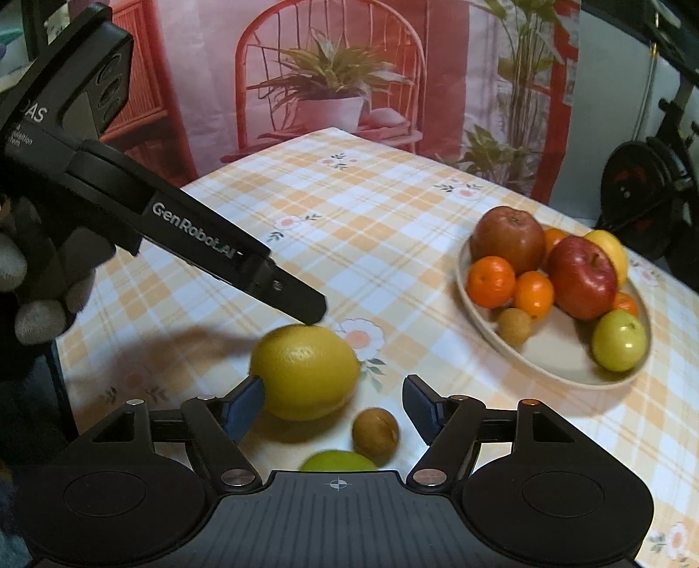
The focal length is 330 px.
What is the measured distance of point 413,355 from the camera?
222 mm

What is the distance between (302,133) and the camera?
64.2 centimetres

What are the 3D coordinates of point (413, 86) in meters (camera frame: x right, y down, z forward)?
(0.173, -0.491, 0.593)

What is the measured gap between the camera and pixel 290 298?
152mm

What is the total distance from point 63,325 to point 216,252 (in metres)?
0.101

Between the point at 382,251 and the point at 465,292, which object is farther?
the point at 382,251

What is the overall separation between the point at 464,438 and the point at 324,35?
2.324ft

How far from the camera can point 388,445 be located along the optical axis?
162 mm

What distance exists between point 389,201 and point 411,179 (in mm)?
78

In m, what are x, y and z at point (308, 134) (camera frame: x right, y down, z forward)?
(-0.054, -0.338, 0.579)

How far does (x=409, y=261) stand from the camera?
11.49 inches

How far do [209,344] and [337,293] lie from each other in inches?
4.39

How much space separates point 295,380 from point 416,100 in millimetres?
723

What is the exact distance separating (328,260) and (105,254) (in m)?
0.203

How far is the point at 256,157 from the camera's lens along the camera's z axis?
50.7 centimetres

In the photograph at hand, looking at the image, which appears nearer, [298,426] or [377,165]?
[298,426]

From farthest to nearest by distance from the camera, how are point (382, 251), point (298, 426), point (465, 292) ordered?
1. point (382, 251)
2. point (465, 292)
3. point (298, 426)

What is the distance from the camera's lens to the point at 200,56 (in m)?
0.461

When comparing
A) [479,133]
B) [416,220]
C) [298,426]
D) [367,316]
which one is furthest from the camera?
[479,133]

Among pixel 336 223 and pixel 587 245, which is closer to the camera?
pixel 587 245

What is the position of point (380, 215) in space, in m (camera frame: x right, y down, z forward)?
(0.050, -0.100, 0.350)

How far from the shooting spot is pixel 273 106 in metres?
0.584

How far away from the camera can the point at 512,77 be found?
0.575 metres
